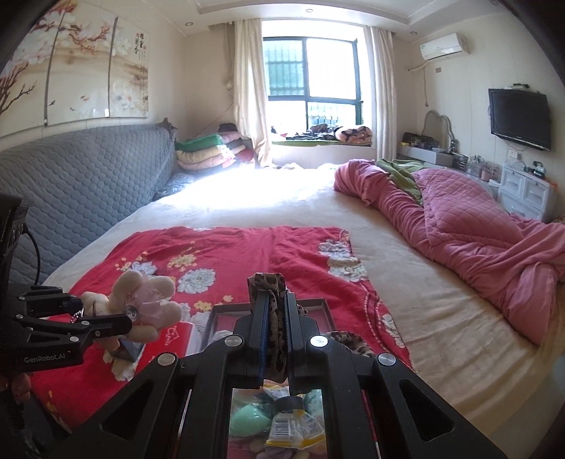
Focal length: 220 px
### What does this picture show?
A bedroom with a large bed covered in colourful bedding, seen from behind a dark gripper, with a bright window, a wall-mounted TV and an air conditioner in the background.

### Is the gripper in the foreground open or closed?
It looks closed

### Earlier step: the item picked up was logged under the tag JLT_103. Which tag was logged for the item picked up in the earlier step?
The item was logged under the tag JLT_103.

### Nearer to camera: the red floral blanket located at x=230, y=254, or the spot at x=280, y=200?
red floral blanket located at x=230, y=254

